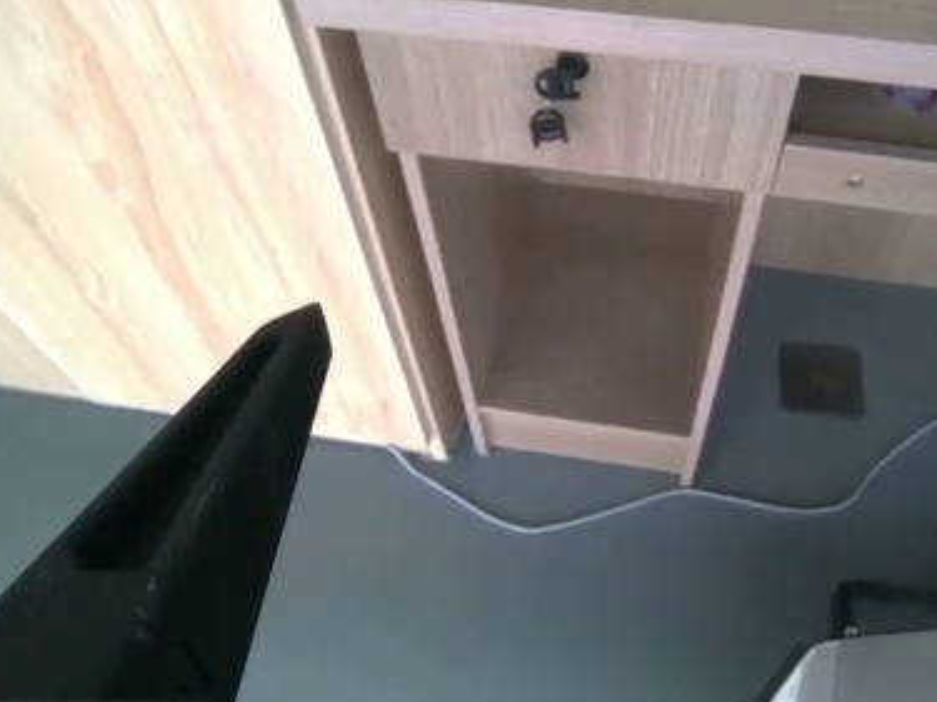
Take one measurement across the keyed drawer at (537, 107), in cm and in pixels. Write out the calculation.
Physical size ~ 28.2 cm
Opposite edges: (372, 91), (783, 133)
Size in the image = sqrt((783 - 372)**2 + (133 - 91)**2) = 413 px
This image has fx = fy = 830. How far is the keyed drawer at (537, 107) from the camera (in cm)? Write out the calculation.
Distance = focal length * physical size / size in the image = 830 * 28.2 / 413 = 56.7 cm
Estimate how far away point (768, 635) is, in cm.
96.5
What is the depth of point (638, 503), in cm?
105.7
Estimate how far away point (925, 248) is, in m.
1.151
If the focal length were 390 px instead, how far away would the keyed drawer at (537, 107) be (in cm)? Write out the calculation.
Distance = focal length * physical size / size in the image = 390 * 28.2 / 413 = 26.6 cm
